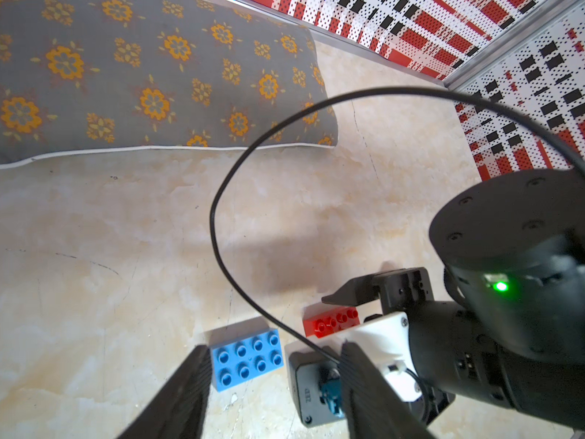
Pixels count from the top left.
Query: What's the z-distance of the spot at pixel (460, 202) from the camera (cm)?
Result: 15.1 cm from the camera.
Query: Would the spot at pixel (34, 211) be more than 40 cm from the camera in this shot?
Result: no
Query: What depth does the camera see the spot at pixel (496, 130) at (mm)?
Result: That's 635 mm.
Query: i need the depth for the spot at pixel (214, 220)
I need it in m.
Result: The depth is 0.257 m.
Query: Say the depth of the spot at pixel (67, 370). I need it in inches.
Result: 6.7 in.
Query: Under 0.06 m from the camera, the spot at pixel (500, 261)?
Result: no
